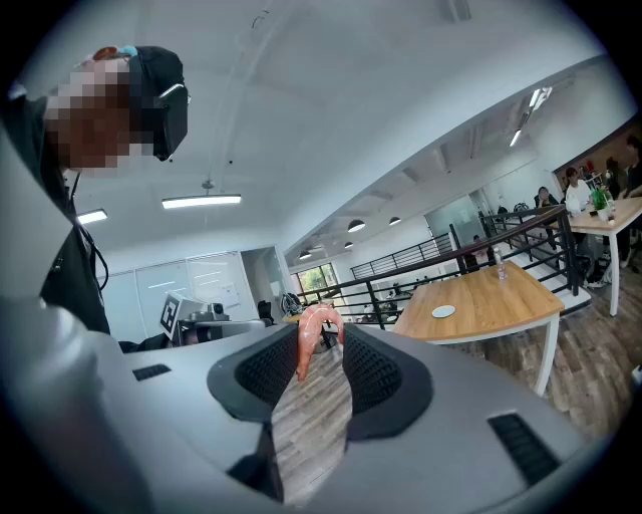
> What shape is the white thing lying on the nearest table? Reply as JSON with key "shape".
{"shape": "round"}
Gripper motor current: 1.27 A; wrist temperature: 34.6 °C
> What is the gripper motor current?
The gripper motor current is 1.27 A.
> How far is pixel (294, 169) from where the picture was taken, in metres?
2.23 m
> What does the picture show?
A gripper holds a shiny pinkish-orange object in a bright room with wooden tables, black railings and several people.
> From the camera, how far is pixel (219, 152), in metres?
1.48 m
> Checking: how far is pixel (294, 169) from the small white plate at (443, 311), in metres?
2.55 m
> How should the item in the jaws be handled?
Gently, with a light grip.
